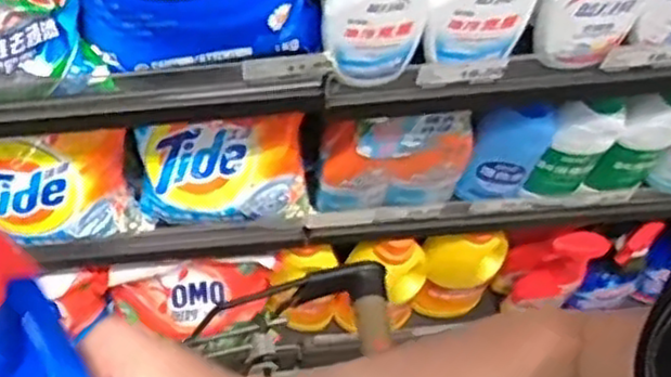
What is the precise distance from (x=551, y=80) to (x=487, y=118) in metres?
0.101

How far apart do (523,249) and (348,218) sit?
0.405 m

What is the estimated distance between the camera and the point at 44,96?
744mm

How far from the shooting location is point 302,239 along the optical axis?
3.592ft

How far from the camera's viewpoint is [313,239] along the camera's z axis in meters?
1.103

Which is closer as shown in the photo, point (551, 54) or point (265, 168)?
point (551, 54)

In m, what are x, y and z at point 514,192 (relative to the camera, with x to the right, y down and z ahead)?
(0.241, 0.008, 1.103)

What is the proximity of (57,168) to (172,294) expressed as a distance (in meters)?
0.358

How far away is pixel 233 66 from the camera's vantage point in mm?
760

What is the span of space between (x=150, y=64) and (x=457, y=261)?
2.199 ft

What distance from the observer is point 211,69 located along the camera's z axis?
76.4cm

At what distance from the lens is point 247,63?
2.489 ft

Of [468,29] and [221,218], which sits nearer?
[468,29]

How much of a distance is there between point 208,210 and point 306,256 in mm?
214

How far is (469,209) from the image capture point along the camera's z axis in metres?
1.120

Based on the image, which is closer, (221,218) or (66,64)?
(66,64)

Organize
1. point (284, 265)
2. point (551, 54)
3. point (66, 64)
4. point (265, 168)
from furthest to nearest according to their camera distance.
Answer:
1. point (284, 265)
2. point (265, 168)
3. point (551, 54)
4. point (66, 64)

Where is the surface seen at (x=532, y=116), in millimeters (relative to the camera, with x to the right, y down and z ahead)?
(228, -83, 958)

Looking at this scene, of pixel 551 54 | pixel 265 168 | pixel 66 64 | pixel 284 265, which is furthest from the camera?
pixel 284 265

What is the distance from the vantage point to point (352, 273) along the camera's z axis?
625mm

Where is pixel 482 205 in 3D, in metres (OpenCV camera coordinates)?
(0.202, 0.026, 1.119)

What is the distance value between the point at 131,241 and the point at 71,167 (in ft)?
0.642

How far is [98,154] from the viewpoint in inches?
36.25
